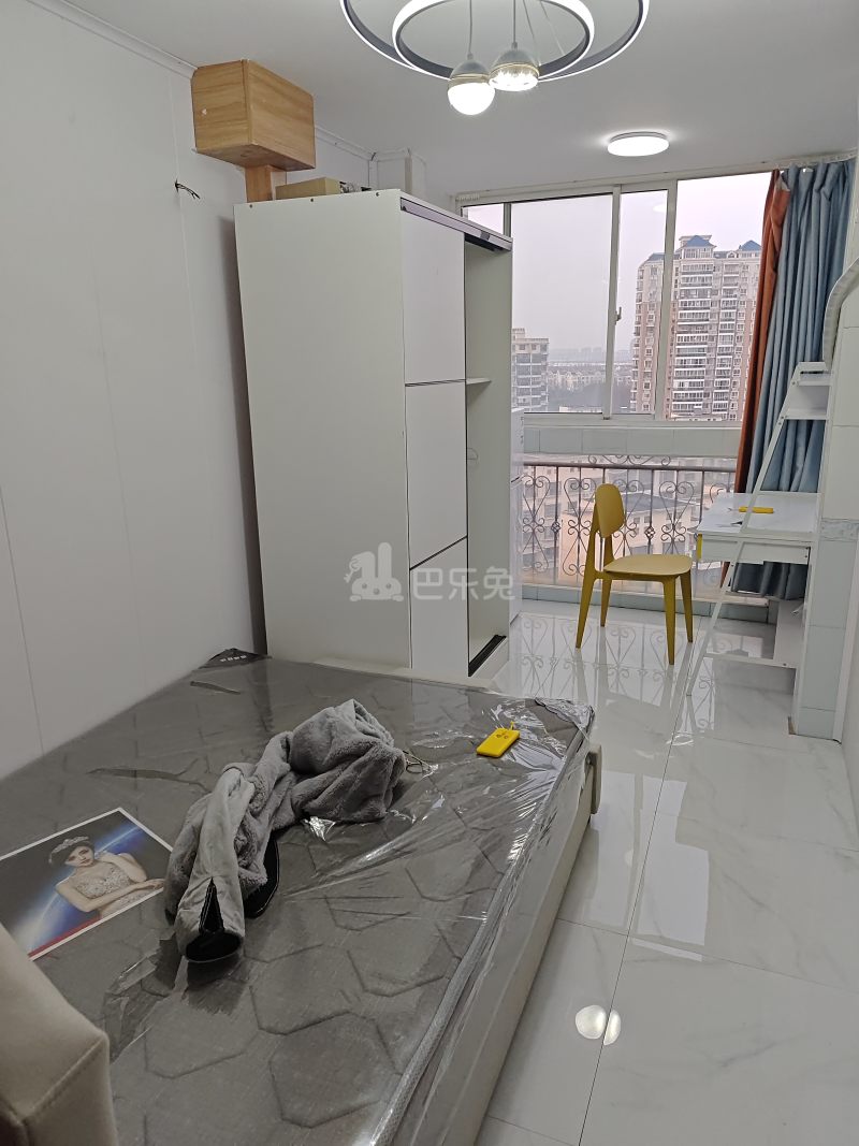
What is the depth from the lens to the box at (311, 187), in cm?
261.3
